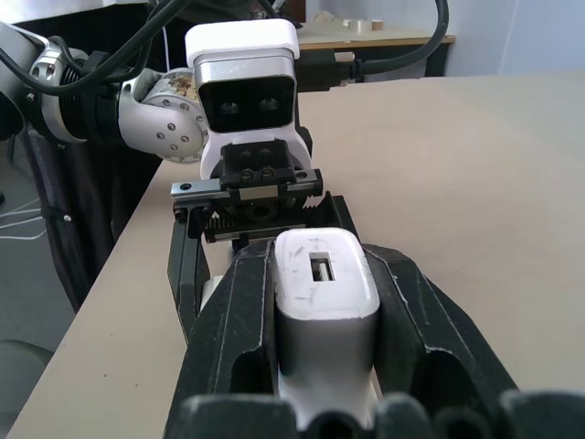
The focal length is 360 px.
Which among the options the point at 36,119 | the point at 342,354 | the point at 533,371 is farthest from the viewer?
the point at 36,119

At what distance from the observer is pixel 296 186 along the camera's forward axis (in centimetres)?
17.4

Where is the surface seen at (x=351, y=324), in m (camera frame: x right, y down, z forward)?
(0.013, 0.021, 0.071)

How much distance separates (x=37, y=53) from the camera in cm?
24.9

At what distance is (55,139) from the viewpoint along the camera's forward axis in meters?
0.263

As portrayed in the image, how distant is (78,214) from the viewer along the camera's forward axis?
2.370 ft

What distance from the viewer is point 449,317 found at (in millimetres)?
64

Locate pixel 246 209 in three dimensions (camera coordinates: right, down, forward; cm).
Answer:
(-2.1, -0.5, 18.6)

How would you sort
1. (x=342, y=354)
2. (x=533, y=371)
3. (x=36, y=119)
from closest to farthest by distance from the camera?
(x=342, y=354) → (x=533, y=371) → (x=36, y=119)

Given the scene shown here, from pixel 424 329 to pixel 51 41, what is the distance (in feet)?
1.026

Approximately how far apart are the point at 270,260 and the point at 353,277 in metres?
0.019

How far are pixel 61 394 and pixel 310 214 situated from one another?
14.1 cm

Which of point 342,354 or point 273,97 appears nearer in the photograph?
point 342,354

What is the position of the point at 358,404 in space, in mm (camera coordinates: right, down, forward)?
(17, 44, 84)

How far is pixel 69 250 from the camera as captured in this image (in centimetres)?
73.6

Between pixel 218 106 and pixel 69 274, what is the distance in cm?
75.7

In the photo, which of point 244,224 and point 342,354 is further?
point 244,224

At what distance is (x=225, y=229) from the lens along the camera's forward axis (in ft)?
0.617

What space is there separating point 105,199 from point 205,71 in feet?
2.273

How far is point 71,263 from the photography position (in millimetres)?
748

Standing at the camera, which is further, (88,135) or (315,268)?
(88,135)

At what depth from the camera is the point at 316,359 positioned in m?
0.075

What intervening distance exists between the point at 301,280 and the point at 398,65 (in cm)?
13.6
